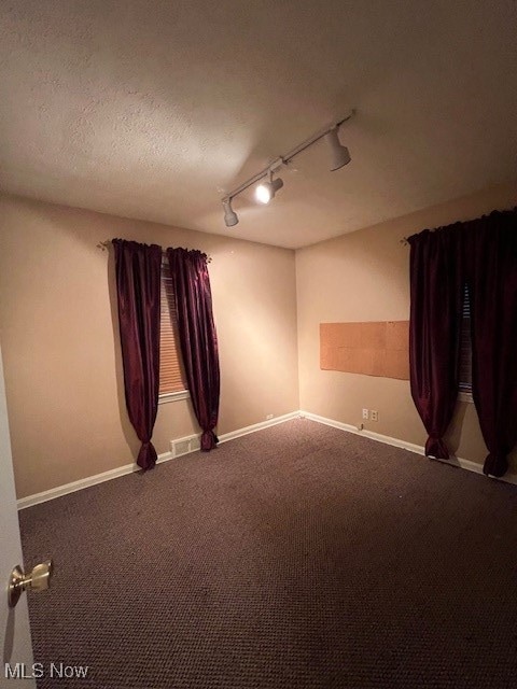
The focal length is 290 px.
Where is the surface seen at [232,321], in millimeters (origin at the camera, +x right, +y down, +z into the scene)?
(-321, -281, 3465)

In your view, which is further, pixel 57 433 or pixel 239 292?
pixel 239 292

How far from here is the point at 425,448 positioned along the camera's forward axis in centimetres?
280

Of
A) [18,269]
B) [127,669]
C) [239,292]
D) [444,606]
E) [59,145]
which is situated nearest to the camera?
[127,669]

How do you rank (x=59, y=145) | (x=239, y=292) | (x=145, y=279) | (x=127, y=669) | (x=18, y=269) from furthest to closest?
1. (x=239, y=292)
2. (x=145, y=279)
3. (x=18, y=269)
4. (x=59, y=145)
5. (x=127, y=669)

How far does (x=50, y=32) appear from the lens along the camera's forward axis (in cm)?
103

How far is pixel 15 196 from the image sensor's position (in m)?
2.21

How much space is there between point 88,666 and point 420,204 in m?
3.75

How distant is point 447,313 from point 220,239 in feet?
8.13

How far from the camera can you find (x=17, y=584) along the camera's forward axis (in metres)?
0.61

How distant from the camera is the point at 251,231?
3.26 meters

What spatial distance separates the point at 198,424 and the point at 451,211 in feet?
10.8

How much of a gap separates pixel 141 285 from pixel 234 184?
4.11 ft

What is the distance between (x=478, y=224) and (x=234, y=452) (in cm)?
311

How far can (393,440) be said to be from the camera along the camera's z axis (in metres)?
3.14

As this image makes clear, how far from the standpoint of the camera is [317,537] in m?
1.84

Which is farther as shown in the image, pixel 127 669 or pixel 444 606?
pixel 444 606

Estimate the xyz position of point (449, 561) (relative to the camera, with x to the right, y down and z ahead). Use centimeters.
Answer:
(109, 124, 163)

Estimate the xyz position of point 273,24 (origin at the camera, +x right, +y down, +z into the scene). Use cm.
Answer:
(5, -117, 104)

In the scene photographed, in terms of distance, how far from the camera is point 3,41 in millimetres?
1048

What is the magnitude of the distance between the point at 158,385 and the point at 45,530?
4.34 feet

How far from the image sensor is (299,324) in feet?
13.5

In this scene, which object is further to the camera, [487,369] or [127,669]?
[487,369]
